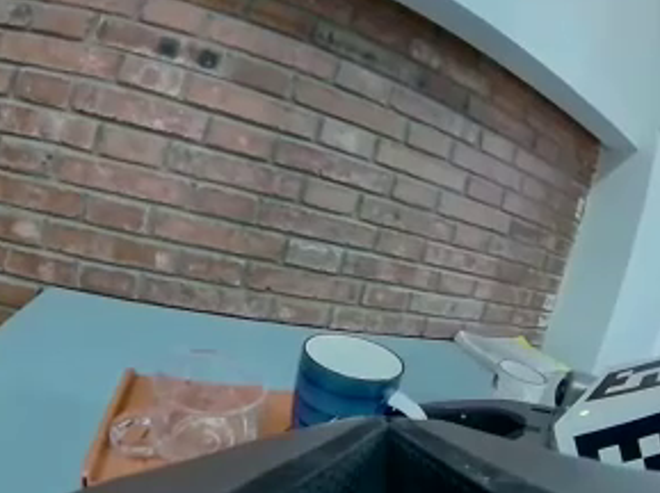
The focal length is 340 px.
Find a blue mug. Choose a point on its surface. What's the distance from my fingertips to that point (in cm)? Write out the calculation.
Where the fingertips would meet: pixel (401, 412), depth ≈ 11.0 cm
Blue mug: pixel (343, 373), depth ≈ 21.3 cm
Forward = object depth − fingertip depth = 21.3 − 11.0 = 10.3 cm
Right of the fingertips ≈ -3.0 cm
Down from the fingertips ≈ 2.3 cm
Distance = √(forward² + right² + down²) = √(10.3² + (-3.0)² + 2.3²) = 11.0 cm
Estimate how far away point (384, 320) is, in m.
0.757
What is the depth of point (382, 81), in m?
0.636
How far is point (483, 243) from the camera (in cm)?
82.8
